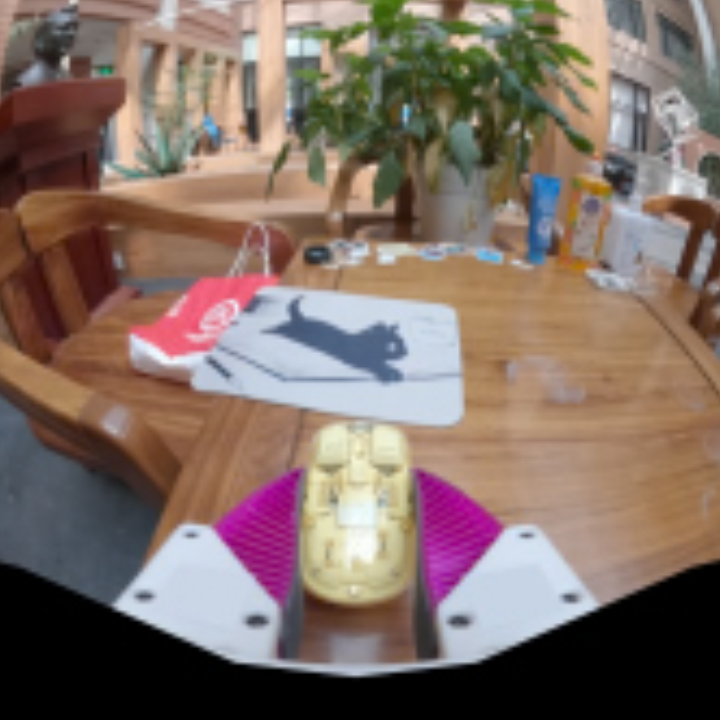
Given point (136, 336) and point (292, 440), return the one closer to the camera.

Point (292, 440)

How much distance separates the camera from point (188, 262)?

Roughly 177.3 centimeters

How far from the camera would you say point (67, 275) is?

Roughly 67.7 centimeters

Which object, point (526, 153) or point (496, 245), has more distance to the camera?

Point (496, 245)

I need to know if point (344, 609) is closer than 9 centimeters to the camera. Yes or no?

No

Point (292, 440) and point (344, 609): distance?

Roughly 14.4 centimeters

